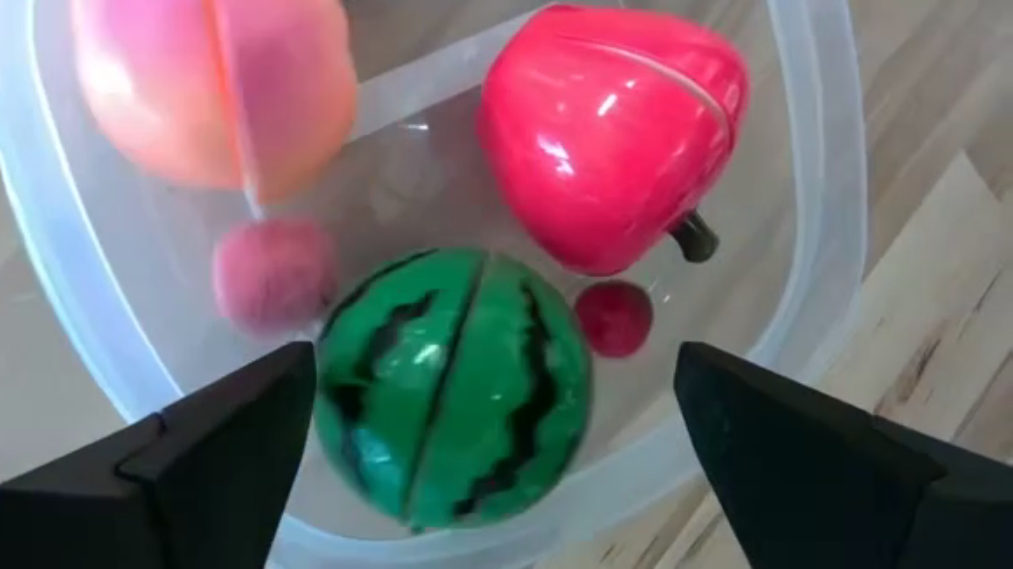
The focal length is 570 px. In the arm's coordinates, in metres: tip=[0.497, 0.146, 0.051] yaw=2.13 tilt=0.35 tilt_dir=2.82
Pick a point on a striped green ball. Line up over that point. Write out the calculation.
Striped green ball: pixel (454, 389)
Spot straight below the gripper: (510, 372)
Error right in the image: about -0.013 m
Error up in the image: about -0.001 m
Image right, in the arm's axes = (cos(yaw), sin(yaw)) = (cos(2.13), sin(2.13)) = (-0.531, 0.848)
Image up, in the arm's axes = (-sin(yaw), cos(yaw)) = (-0.848, -0.531)
Move = error right * image right + error up * image up = -0.013 * (-0.531, 0.848) + (-0.001) * (-0.848, -0.531) = (0.008, -0.010) m
New position = tip + move = (0.497, 0.146) + (0.008, -0.010) = (0.505, 0.136) m
Distance to move = sqrt(0.008^2 + (-0.010)^2) = 0.013 m
Lined up before moving (within 0.02 m)? 0.013 < 0.02, so yes
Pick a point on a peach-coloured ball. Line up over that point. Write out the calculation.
Peach-coloured ball: pixel (209, 58)
Spot straight below the gripper: (510, 372)
Error right in the image: about -0.052 m
Error up in the image: about 0.056 m
Image right, in the arm's axes = (cos(yaw), sin(yaw)) = (cos(2.13), sin(2.13)) = (-0.531, 0.848)
Image up, in the arm's axes = (-sin(yaw), cos(yaw)) = (-0.848, -0.531)
Move = error right * image right + error up * image up = -0.052 * (-0.531, 0.848) + 0.056 * (-0.848, -0.531) = (-0.020, -0.074) m
New position = tip + move = (0.497, 0.146) + (-0.020, -0.074) = (0.477, 0.072) m
Distance to move = sqrt((-0.020)^2 + (-0.074)^2) = 0.077 m
Lined up before moving (within 0.02 m)? 0.077 >= 0.02, so no
